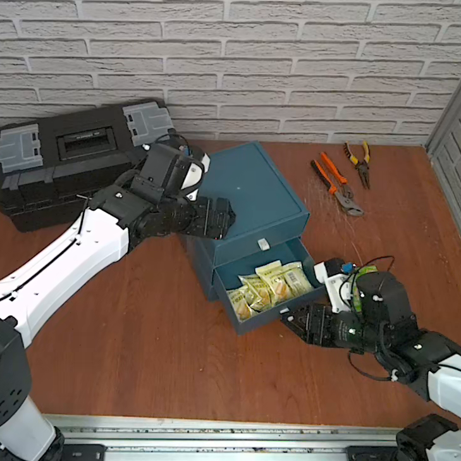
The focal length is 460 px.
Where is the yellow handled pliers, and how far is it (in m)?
(363, 165), 1.185 m
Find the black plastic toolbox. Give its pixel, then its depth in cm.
(44, 172), 93.8 cm
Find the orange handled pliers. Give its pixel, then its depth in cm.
(338, 184), 114.5 cm
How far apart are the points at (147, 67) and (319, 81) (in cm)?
41.8
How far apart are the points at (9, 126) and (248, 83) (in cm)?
57.0
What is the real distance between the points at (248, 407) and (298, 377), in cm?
10.9
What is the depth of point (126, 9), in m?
0.98
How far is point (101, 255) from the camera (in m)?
0.54
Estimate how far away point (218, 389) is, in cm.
84.3
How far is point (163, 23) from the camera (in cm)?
100.7
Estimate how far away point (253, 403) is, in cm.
83.0
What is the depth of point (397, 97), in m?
1.16
